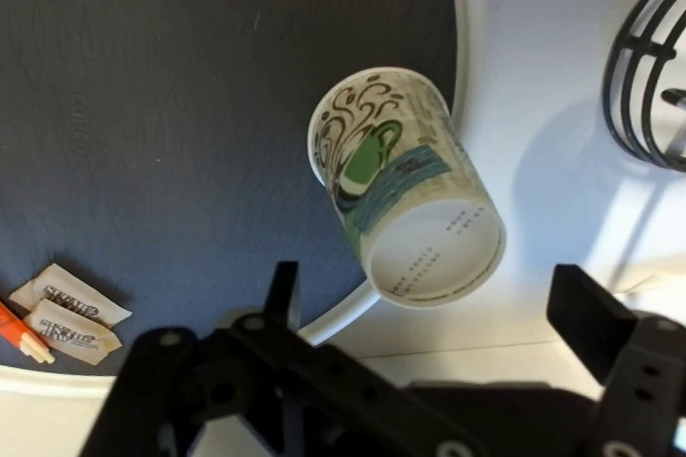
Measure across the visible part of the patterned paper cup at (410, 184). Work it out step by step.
Real span ≈ 6.4 cm
Edges: (340, 218), (468, 157)
Span in pixels = √((468 - 340)² + (218 - 157)²) = 142 px
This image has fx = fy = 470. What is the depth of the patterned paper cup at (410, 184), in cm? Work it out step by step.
Distance from the camera = focal length × real span / span in pixels = 470 × 6.4 / 142 = 21.2 cm
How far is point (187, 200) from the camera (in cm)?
29.0
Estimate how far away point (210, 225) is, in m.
0.303
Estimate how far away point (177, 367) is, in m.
0.097
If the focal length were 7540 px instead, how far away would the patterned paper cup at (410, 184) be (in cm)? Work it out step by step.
Distance from the camera = focal length × real span / span in pixels = 7540 × 6.4 / 142 = 339.8 cm
